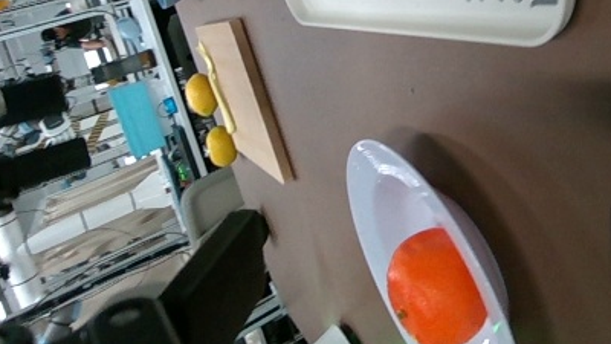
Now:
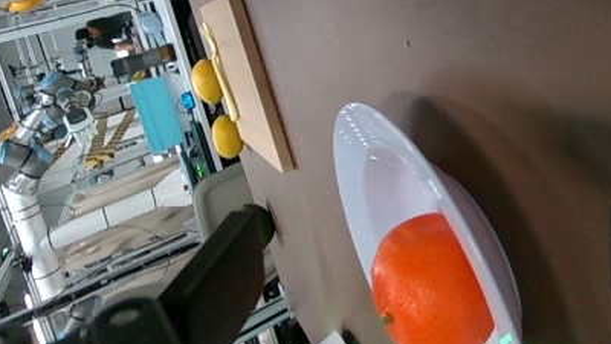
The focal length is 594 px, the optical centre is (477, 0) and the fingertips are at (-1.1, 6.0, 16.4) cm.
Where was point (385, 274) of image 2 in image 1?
[400, 279]
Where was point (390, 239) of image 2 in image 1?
[401, 250]
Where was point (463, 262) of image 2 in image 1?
[462, 267]
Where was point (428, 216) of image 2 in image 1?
[431, 231]
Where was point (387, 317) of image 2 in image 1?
[401, 313]
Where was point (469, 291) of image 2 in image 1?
[467, 290]
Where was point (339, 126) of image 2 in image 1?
[353, 157]
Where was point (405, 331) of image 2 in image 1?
[417, 323]
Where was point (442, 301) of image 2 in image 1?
[446, 299]
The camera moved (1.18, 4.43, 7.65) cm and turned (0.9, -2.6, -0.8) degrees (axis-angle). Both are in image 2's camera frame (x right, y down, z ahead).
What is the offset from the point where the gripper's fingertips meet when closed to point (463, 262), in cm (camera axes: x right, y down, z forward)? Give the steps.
Match in image 1: (462, 267)
Lens distortion: small
Without the rotation = (462, 267) rotated by (-0.9, 2.6, 0.8) degrees = (485, 278)
Disparity in x = 485 - 463 = 22 px
Pixels from centre = 485 - 477 = 8 px
Depth = (focal length * move right - pixels from centre * move ahead) / disparity = (594 * 1.18 - 8 * 7.65) / 22 = (700.92 - 61.2) / 22 = 639.72 / 22 = 29.1 cm
Right of the camera = (x - centre x) * depth / focal length = (463 - 477) * 29.1 / 594 = -0.7 cm
Down from the camera = (y - centre y) * depth / focal length = (262 - 0) * 29.1 / 594 = 12.8 cm
Offset = (right, down, depth) - fingertips = (-0.7, 12.8, 29.1) - (-1.1, 6.0, 16.4) = (0.4, 6.8, 12.7) cm
Between the fingers? no
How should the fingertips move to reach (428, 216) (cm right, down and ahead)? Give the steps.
Match in image 1: (431, 231)
Lens distortion: small
Without the rotation = (431, 231) rotated by (-0.9, 2.6, 0.8) degrees = (455, 241)
Disparity in x = 455 - 428 = 27 px
Pixels from centre = 455 - 477 = -22 px
Depth = (focal length * move right - pixels from centre * move ahead) / disparity = (594 * 1.18 - (-22) * 7.65) / 27 = (700.92 - (-168.3)) / 27 = 869.22 / 27 = 32.2 cm
Right of the camera = (x - centre x) * depth / focal length = (428 - 477) * 32.2 / 594 = -2.7 cm
Down from the camera = (y - centre y) * depth / focal length = (216 - 0) * 32.2 / 594 = 11.7 cm
Offset = (right, down, depth) - fingertips = (-2.7, 11.7, 32.2) - (-1.1, 6.0, 16.4) = (-1.6, 5.7, 15.8) cm
Between the fingers? no
